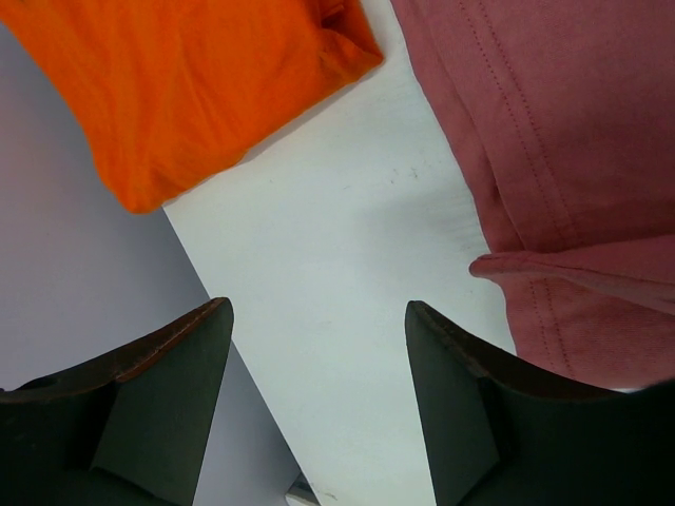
How far is the large muted brick-red cloth t-shirt seen at (552, 94) in front of your fingers, counting only the gripper's forward direction?

Approx. 54 mm

How far in front of the tool tip does the bright orange cloth t-shirt seen at (172, 84) sit along the gripper's axis, ignoring sideways offset?

Approx. 142 mm

Determine whether the gripper is lined up with the bright orange cloth t-shirt seen at (172, 84) to a tolerance of 40 mm.

Nope

How far do I shift left or right to line up with the large muted brick-red cloth t-shirt seen at (552, 94)?

82 mm right

